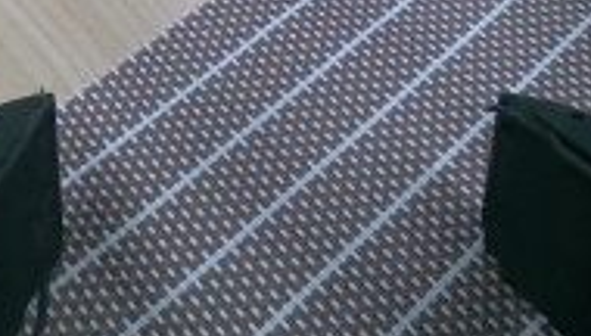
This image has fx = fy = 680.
When you look at this picture and think about how far things are from the camera, which would you say is nearer, the point at (555,281) or the point at (371,297)?
[A] the point at (371,297)
[B] the point at (555,281)
B
If I'm looking through this camera, how far away is the point at (247,94)?
[A] 3.3 cm
[B] 11.8 cm
[C] 6.3 cm
B
distance from camera to the point at (409,213)?
[A] 6.8 cm
[B] 11.1 cm
B
What's the camera's distance to the point at (349,70)?
[A] 5.8 cm
[B] 8.4 cm
[C] 12.2 cm
C
How far is the point at (555,281) located from the point at (200,272)?
[A] 2.7 cm
[B] 4.9 cm
B
Less than 30 cm from the camera: is that where the point at (135,14) is?
[A] Yes
[B] No
A
